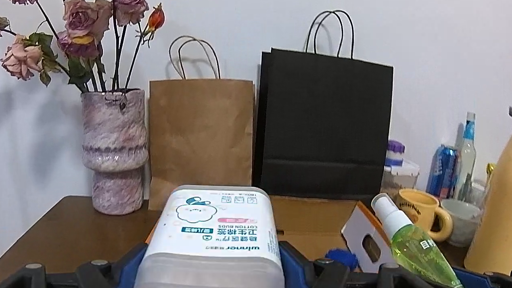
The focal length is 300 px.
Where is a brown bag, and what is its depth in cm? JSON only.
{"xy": [200, 119], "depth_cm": 57.4}
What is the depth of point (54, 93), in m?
0.617
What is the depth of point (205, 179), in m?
0.591
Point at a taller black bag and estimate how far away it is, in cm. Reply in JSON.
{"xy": [323, 108], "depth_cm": 51.7}
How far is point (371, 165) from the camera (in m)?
0.539
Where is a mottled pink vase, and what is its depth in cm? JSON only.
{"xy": [115, 138], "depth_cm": 51.9}
